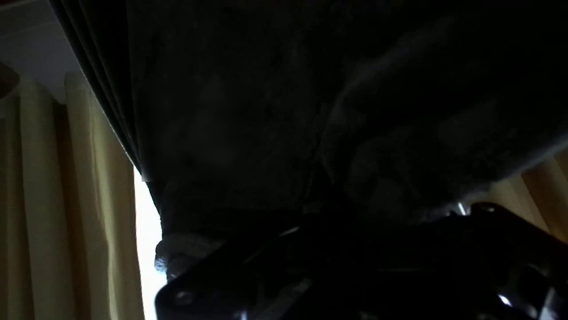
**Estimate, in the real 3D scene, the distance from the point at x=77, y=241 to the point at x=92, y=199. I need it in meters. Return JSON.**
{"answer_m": 0.127}

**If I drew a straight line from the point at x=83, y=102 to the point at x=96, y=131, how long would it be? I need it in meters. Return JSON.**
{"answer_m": 0.127}

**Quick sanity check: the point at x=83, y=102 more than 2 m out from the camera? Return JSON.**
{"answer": false}

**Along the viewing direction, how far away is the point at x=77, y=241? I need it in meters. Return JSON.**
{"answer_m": 0.960}

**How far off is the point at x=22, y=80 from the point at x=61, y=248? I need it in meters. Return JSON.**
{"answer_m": 0.599}

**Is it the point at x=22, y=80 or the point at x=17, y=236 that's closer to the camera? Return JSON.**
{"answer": "point at x=17, y=236"}

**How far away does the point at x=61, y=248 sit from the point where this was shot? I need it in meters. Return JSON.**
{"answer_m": 0.935}

